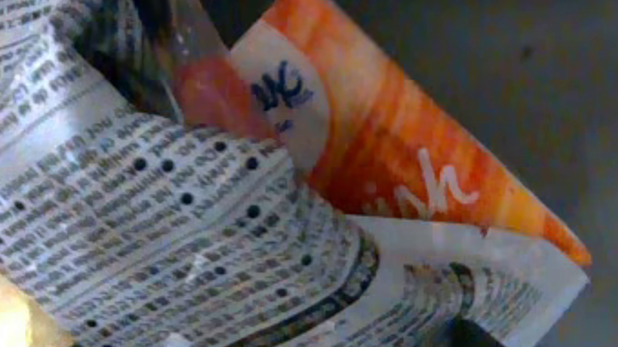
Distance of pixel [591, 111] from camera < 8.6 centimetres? No
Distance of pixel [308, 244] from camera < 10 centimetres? Yes
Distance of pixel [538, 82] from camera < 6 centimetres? No
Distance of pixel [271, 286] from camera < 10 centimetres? Yes
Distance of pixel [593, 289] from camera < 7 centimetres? No
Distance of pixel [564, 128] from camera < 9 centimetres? No
